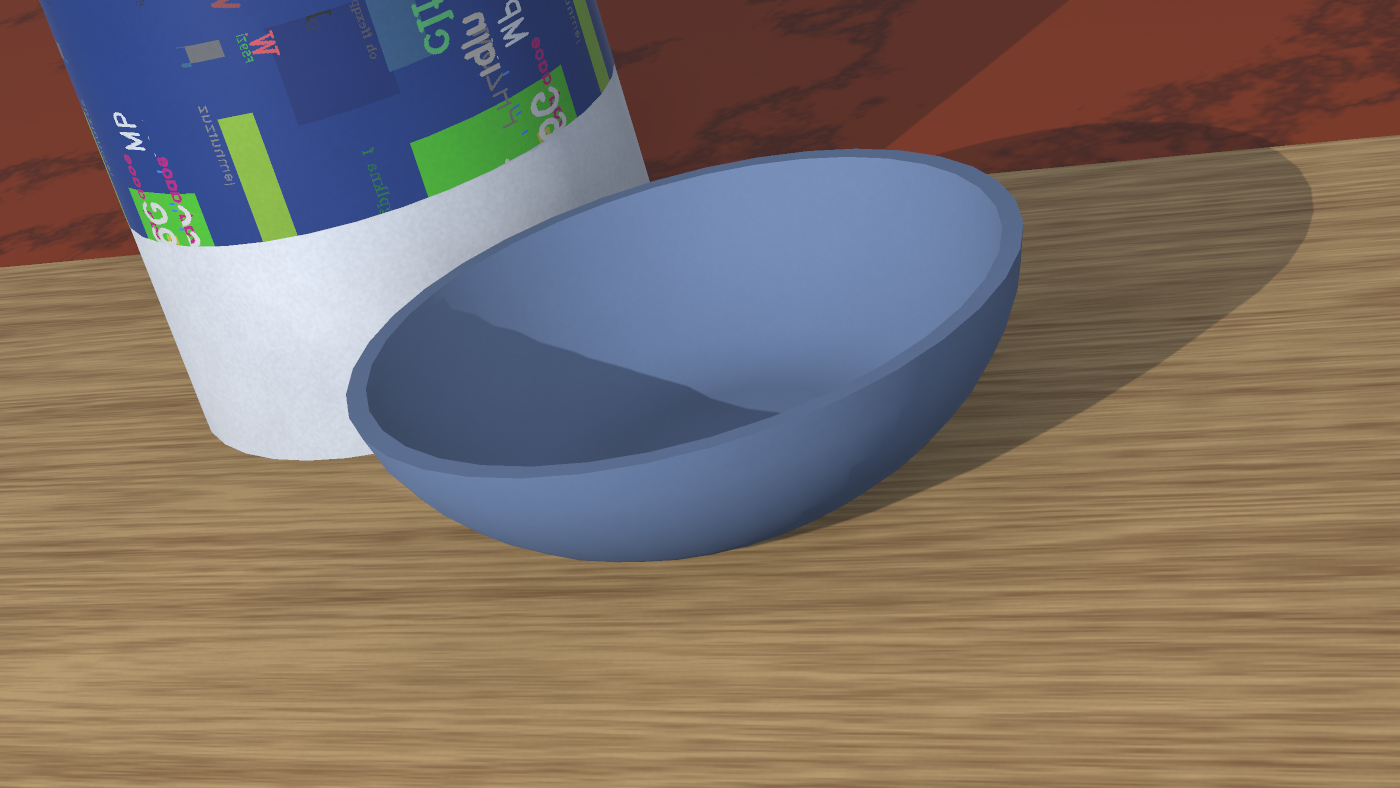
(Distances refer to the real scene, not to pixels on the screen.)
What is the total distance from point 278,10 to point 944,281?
0.357 ft

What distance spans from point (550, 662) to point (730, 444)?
0.044 meters

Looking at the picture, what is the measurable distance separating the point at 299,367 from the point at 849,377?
9.2 centimetres

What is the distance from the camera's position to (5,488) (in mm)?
452

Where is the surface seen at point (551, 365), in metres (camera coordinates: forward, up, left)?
(0.405, 0.004, 0.023)

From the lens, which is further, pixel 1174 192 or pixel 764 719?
pixel 1174 192

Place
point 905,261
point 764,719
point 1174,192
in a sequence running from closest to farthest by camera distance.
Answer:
point 764,719, point 905,261, point 1174,192

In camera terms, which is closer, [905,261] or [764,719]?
[764,719]

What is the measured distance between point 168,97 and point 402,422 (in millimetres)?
68

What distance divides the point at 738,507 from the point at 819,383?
0.062 meters

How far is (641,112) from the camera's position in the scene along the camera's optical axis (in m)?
0.545

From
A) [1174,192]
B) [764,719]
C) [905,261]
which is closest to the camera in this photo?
[764,719]

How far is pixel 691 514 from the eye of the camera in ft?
1.092

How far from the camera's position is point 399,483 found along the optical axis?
410mm

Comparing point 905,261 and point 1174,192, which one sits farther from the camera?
point 1174,192

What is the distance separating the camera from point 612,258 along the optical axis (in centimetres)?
41.3

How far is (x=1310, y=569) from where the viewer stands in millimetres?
317

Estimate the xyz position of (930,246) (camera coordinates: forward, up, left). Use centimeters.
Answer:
(39.1, 2.2, -3.5)

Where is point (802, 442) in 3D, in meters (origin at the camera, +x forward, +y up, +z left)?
(0.328, -0.006, -0.013)

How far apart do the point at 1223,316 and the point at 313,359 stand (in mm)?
145

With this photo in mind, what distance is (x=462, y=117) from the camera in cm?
40.4

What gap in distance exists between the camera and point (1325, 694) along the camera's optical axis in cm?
29.3

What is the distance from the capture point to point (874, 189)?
0.400 meters
